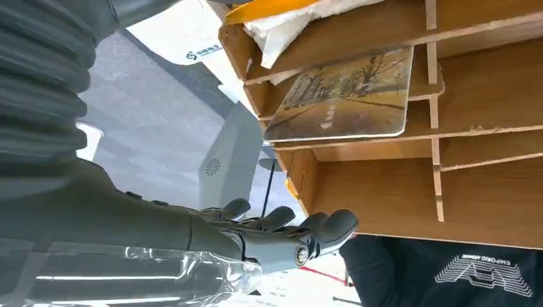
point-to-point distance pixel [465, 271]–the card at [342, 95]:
824mm.
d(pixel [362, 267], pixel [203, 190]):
907mm.
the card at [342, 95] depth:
115mm.
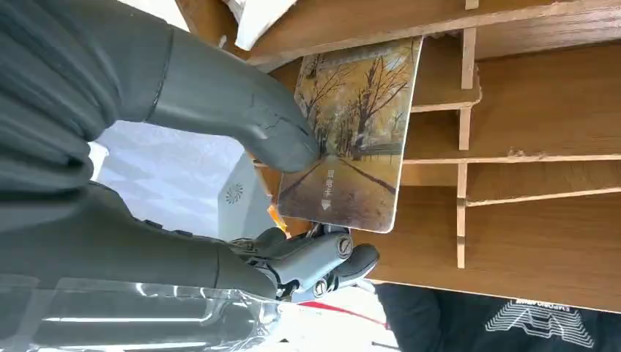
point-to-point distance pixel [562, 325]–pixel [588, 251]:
717mm.
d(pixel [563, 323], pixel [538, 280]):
725mm.
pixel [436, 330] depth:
764mm.
